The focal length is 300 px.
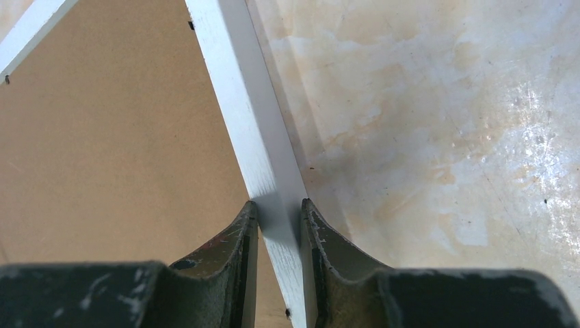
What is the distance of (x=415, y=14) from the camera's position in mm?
121

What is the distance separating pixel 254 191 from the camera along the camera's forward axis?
0.469 ft

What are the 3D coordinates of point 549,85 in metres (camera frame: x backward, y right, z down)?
(-0.106, 0.094, -0.029)

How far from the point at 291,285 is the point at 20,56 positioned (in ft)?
0.887

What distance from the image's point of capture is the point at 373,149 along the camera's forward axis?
13.9 centimetres

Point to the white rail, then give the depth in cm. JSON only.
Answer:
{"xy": [239, 89], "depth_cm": 13.6}

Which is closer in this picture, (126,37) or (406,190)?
(406,190)

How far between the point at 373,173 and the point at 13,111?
305mm

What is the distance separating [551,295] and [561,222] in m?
0.110

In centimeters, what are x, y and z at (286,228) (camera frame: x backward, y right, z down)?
(-14.0, -0.2, 3.0)

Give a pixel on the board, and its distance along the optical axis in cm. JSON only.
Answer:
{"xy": [117, 137], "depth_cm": 19.8}

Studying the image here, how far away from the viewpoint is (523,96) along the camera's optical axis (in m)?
0.110

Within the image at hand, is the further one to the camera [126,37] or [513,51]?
[126,37]

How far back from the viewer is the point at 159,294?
38 millimetres

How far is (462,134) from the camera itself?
0.121 metres

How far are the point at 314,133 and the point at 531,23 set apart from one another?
3.71 inches

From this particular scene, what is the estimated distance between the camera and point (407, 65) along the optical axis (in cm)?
12.6

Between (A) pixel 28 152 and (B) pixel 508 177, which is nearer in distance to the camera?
(B) pixel 508 177

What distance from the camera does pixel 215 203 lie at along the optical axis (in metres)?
0.172
